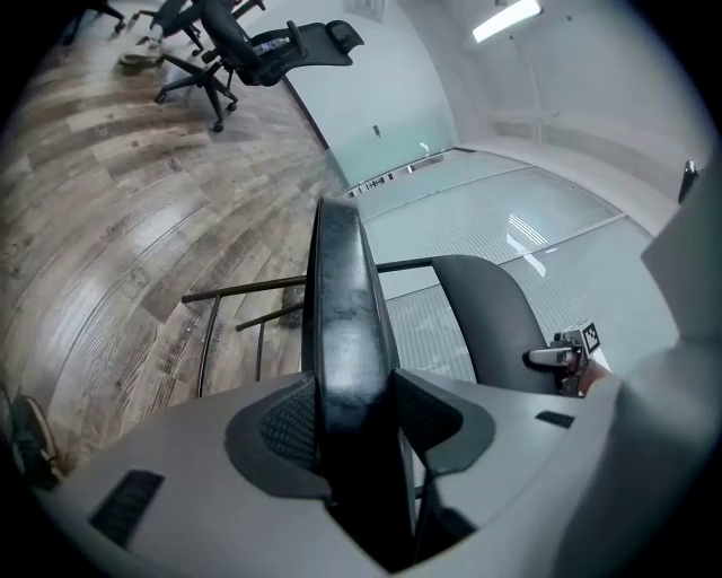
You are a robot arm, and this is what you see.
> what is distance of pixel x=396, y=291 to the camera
About 93.5 centimeters from the camera.
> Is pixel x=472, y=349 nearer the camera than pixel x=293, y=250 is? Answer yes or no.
yes
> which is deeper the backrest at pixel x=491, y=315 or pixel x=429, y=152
I'd go with pixel x=429, y=152.
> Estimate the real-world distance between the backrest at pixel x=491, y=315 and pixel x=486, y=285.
Around 7.1 centimeters.
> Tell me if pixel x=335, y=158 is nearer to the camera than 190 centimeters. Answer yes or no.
no
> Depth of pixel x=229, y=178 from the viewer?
Around 70.5 centimeters.
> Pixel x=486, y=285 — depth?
Around 33.2 centimeters.
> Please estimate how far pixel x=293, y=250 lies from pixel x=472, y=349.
About 116.9 centimeters.
